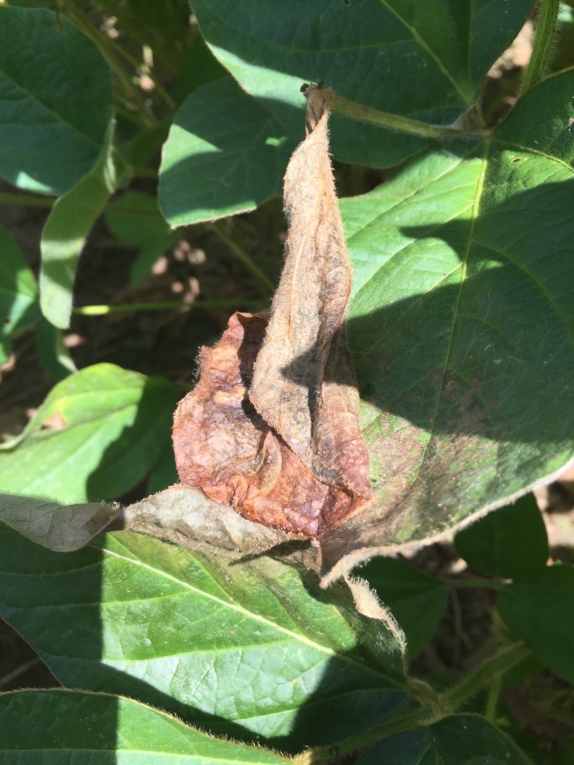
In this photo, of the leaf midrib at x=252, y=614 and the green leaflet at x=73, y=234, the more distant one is the green leaflet.
